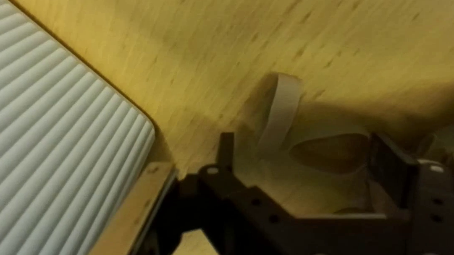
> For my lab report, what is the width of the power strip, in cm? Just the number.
Not in the image.
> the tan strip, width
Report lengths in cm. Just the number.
1.4
